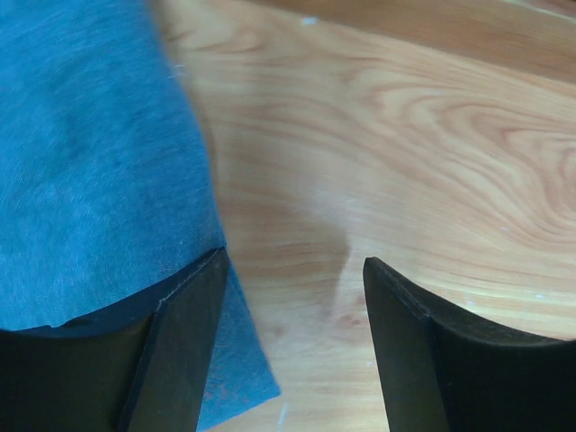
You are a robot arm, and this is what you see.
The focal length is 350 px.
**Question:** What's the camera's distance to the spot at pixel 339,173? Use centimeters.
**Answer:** ~15.9 cm

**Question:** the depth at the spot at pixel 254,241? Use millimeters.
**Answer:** ~155 mm

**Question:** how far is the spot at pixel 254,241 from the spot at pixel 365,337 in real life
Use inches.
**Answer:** ~3.0 in

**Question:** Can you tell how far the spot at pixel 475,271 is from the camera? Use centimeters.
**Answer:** ~18.4 cm

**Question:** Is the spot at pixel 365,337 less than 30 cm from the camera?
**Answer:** yep

